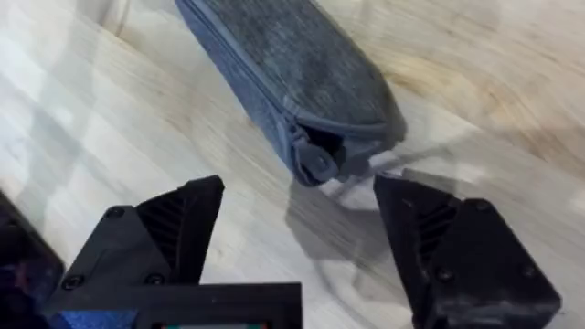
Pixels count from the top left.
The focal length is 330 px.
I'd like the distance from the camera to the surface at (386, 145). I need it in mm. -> Roughly 254 millimeters.
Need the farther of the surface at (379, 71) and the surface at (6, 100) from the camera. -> The surface at (6, 100).
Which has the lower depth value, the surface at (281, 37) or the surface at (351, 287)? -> The surface at (281, 37).
